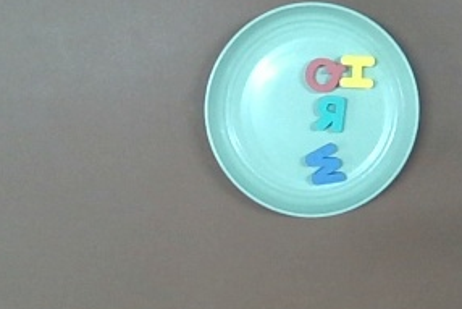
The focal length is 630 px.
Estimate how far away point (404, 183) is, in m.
0.62
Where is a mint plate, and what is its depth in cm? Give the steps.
Location: (259, 138)
Edge pixels: (204, 110), (419, 110)
Apparent size = 419 - 204 = 215 px
Actual size ~ 20.1 cm
Distance = focal length * actual size / apparent size = 630 * 20.1 / 215 = 58.9 cm
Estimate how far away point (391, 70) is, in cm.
58.7
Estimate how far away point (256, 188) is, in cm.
60.5
